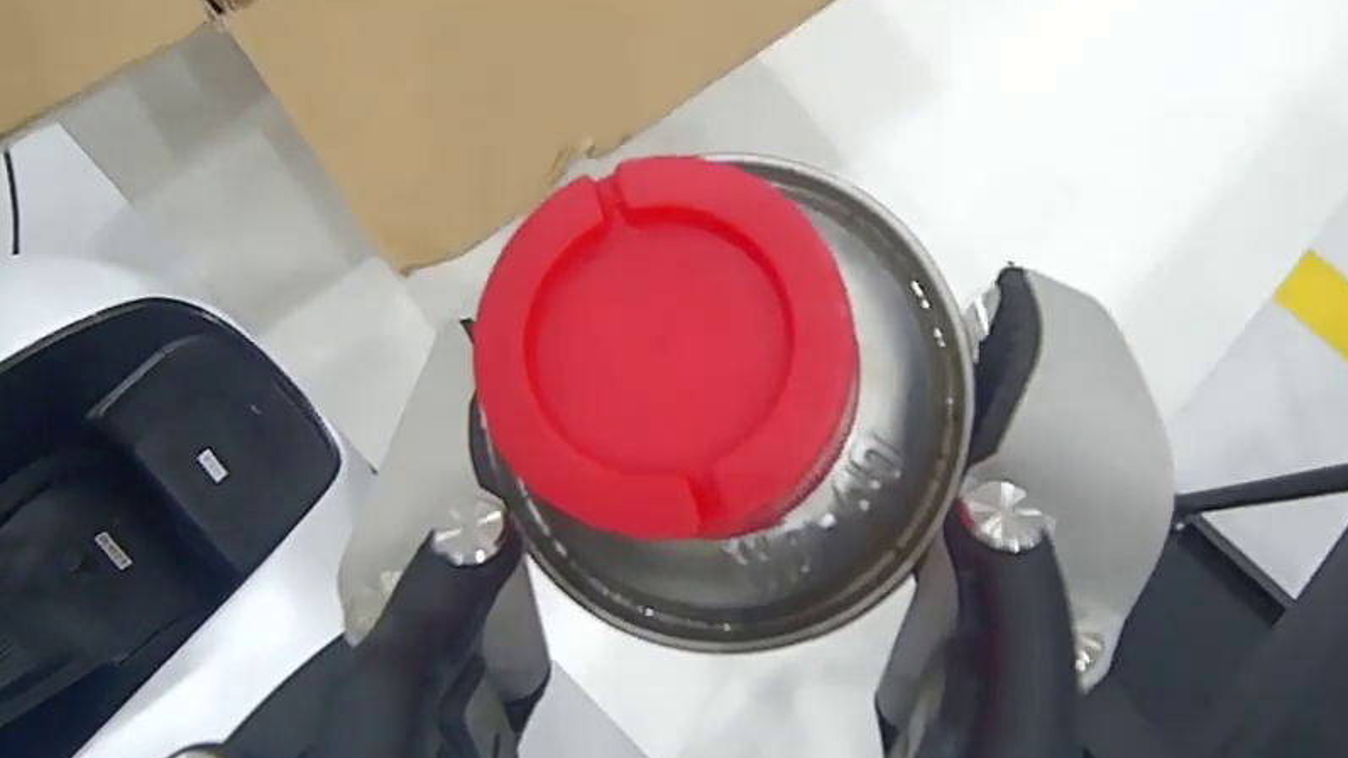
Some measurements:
<question>From this vantage point, how far off is the red cap at (667, 346) in centimetres?</question>
<answer>8.3 centimetres</answer>
<question>Determine whether the red cap at (667, 346) is narrower than 9.6 centimetres. Yes or no?</question>
<answer>yes</answer>
